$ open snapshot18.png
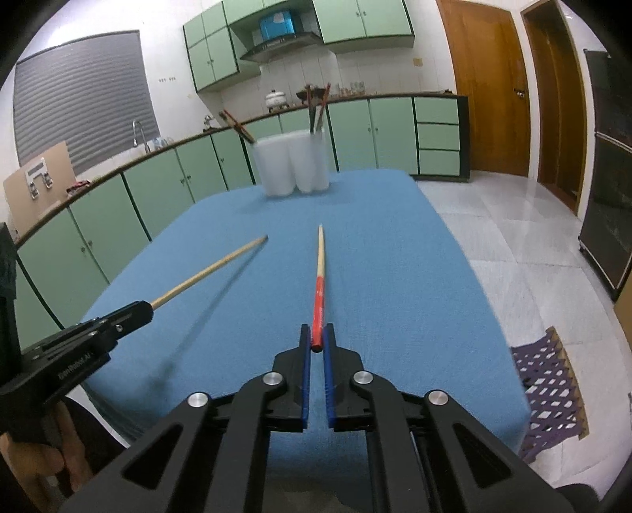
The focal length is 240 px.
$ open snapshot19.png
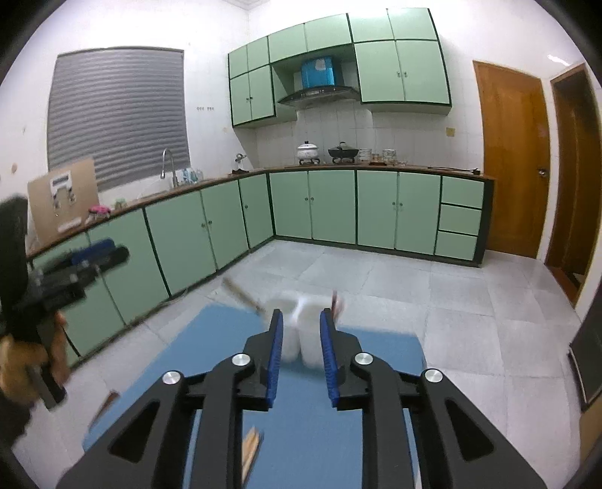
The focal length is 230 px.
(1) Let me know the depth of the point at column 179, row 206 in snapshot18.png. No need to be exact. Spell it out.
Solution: one hundred fifty-seven centimetres
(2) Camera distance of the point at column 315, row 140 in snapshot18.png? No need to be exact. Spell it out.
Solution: forty-one centimetres
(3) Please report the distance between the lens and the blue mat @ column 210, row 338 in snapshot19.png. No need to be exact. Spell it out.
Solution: fifty-two centimetres
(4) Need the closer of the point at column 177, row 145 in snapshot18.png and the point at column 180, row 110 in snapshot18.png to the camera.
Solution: the point at column 177, row 145 in snapshot18.png
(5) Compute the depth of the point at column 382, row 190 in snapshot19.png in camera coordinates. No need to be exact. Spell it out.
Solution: one hundred eighty centimetres
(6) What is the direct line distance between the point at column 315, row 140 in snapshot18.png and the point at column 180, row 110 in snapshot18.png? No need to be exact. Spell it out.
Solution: two hundred fifty-two centimetres
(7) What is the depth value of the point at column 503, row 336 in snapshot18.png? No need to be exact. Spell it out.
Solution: fifteen centimetres
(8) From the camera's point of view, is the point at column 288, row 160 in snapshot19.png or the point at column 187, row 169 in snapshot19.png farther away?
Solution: the point at column 288, row 160 in snapshot19.png
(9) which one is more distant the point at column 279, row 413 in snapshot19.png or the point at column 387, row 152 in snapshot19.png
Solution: the point at column 387, row 152 in snapshot19.png
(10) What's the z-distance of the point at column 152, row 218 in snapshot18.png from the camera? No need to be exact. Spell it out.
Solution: one hundred thirty-seven centimetres
